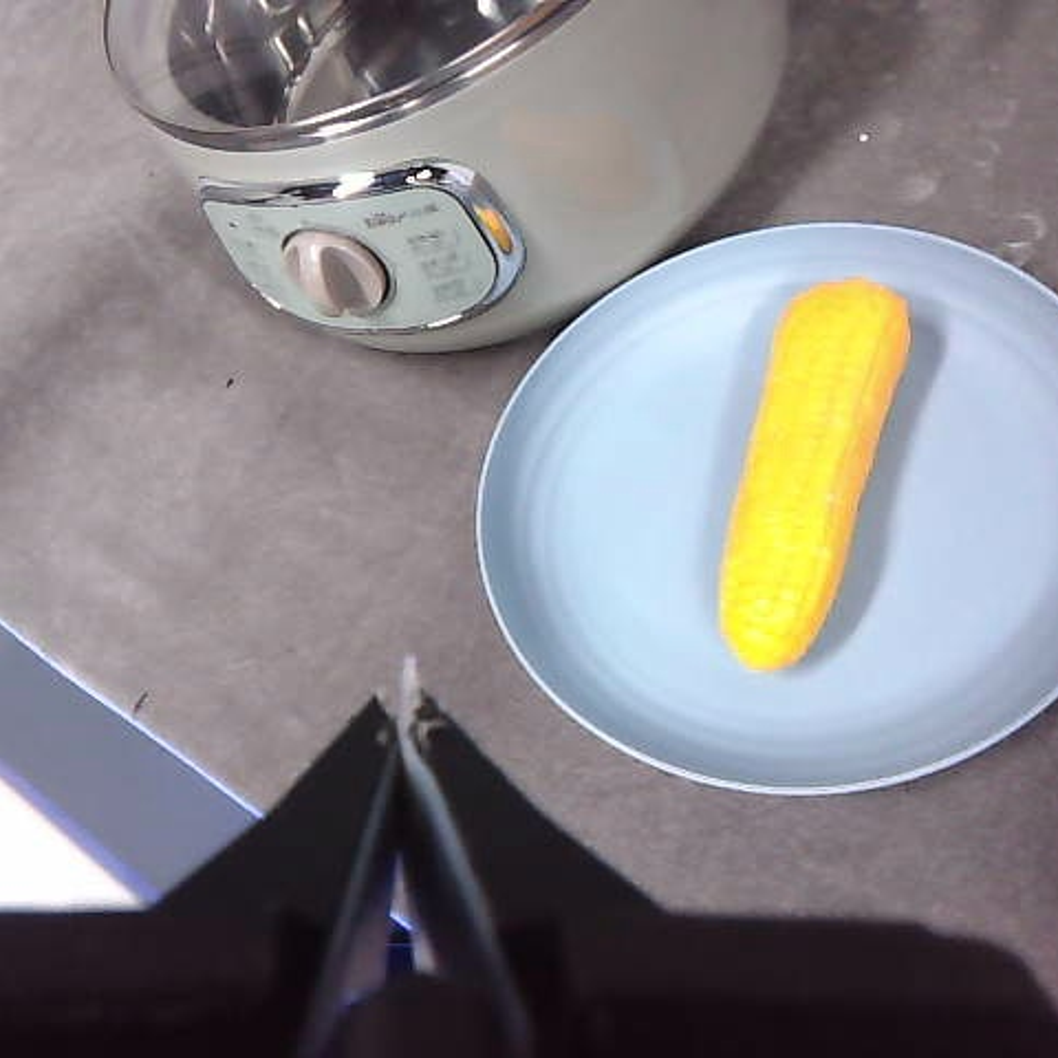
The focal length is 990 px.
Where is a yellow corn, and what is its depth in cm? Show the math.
Location: (816, 468)
Endpoints: (761, 672), (857, 278)
Size in pixels = √((857 − 761)² + (672 − 278)²) = 406 px
True size ≈ 13.2 cm
Distance = focal length × true size ÷ size in pixels = 990 × 13.2 ÷ 406 = 32.2 cm
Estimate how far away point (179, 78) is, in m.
0.388
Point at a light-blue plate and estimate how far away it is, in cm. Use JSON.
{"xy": [607, 441], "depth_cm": 37.4}
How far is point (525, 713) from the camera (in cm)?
34.5
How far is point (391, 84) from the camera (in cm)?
46.0
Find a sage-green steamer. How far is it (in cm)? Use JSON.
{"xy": [563, 133], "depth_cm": 31.7}
